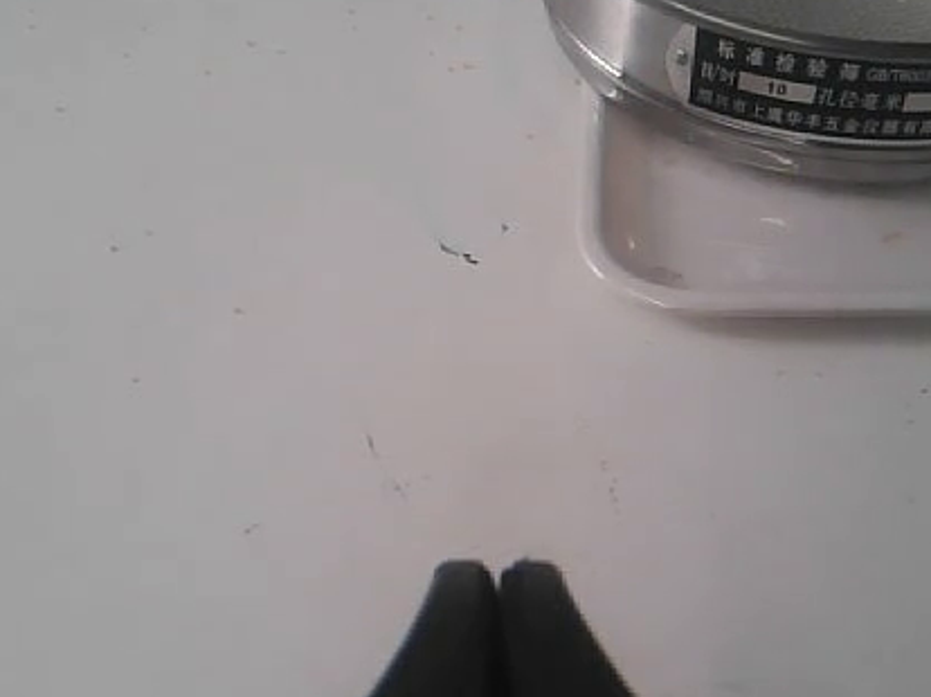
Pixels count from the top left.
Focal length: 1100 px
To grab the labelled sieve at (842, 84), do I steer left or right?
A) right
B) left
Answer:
A
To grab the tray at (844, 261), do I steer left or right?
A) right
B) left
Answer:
A
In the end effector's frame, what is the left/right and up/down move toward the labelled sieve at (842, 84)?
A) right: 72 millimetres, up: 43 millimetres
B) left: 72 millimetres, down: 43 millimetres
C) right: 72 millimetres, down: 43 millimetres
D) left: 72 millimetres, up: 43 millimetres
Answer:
A
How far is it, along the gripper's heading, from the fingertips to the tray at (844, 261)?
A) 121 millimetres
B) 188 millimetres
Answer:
B
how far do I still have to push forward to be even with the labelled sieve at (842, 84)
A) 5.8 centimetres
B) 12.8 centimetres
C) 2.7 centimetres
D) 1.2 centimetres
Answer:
B
